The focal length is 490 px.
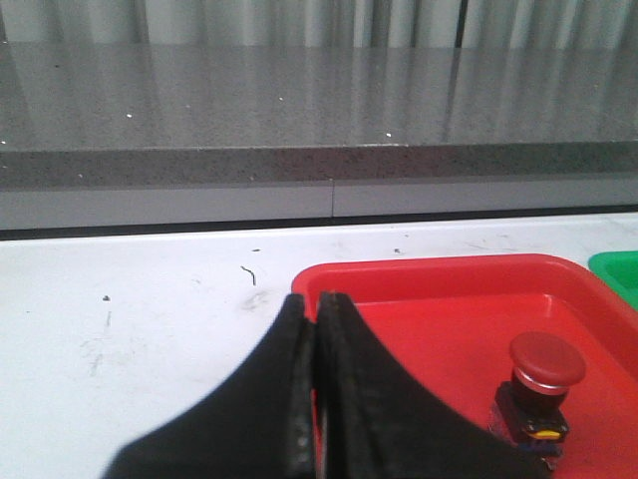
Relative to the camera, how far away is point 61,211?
0.513 meters

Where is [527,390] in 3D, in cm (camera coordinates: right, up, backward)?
(11.2, -9.3, -26.6)

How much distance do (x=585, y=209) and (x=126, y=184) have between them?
53.7 cm

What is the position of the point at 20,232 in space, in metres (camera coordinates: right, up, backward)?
(-0.316, -0.015, -0.520)

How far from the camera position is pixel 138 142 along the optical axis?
19.86 inches

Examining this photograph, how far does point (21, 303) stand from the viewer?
41.9 centimetres

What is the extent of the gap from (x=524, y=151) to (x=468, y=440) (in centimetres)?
53.0

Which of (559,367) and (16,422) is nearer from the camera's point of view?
(559,367)

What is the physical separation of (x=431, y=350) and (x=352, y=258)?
145 mm

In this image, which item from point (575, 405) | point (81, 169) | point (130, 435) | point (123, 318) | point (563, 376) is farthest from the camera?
point (81, 169)

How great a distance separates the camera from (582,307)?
0.411 m

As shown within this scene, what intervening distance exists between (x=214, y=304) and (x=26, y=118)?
33.7 centimetres

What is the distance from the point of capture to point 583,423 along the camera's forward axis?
31.7 centimetres

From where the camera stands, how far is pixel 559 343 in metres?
0.273

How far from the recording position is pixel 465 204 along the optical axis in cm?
58.0

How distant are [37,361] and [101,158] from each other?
20.7cm

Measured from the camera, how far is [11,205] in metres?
0.502

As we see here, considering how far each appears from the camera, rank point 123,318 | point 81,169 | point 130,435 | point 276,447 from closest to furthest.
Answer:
point 276,447 → point 130,435 → point 123,318 → point 81,169

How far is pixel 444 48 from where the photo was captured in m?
1.112

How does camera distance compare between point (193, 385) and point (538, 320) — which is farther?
point (538, 320)

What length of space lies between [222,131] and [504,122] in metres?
0.341

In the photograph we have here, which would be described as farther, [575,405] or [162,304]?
[162,304]

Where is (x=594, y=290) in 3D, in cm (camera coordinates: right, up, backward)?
(22.6, -6.0, -40.6)
